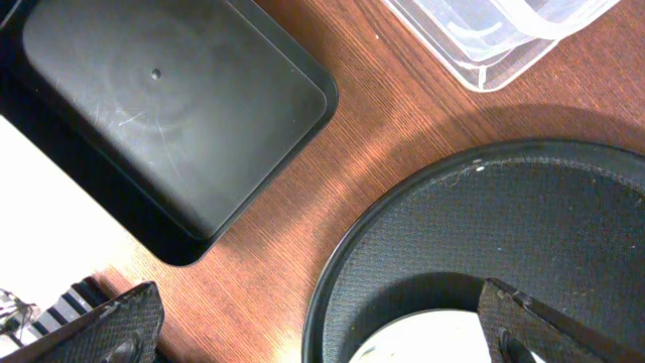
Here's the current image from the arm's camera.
To center the gripper on the black tray near <171, 97>, go left or right? Tell me briefly.

Going by the photo, left.

How far across, left or right, is the round tray near <520, 212> from the jaws? Tell me briefly.

16.0 cm to the right or so.

What's the distance from my viewpoint to the black tray near <171, 97>? Tell me briefly.

Depth: 27.1 cm.

Estimate the distance from the camera to the round tray near <520, 212>. Tell me briefly.

Approximately 26.3 cm.

